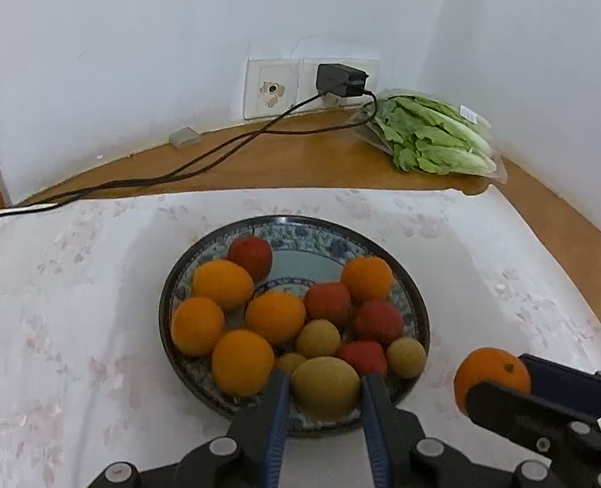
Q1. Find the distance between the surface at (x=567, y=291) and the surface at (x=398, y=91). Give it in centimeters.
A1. ~36.2 centimeters

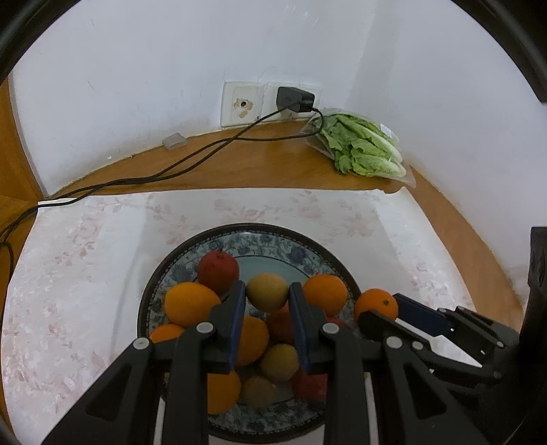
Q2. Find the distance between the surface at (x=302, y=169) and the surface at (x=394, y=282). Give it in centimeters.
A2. ~20.5 centimeters

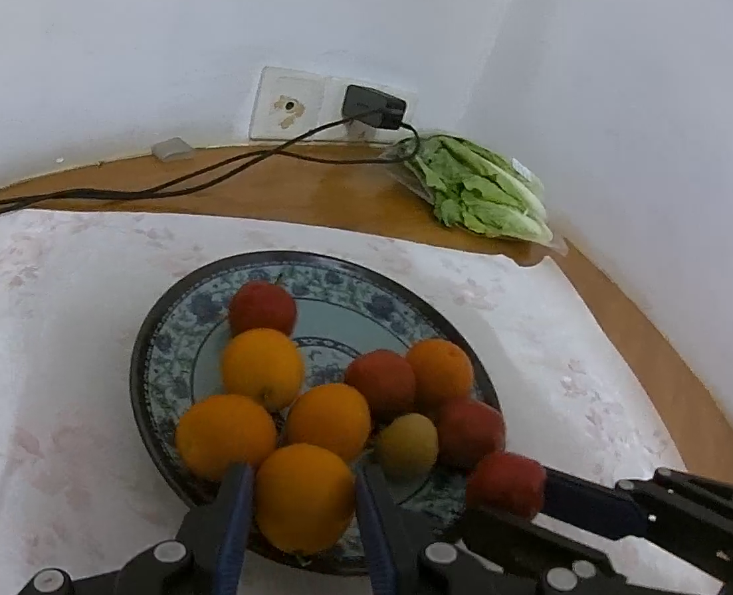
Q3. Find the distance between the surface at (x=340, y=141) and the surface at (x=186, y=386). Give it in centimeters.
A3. ~43.1 centimeters

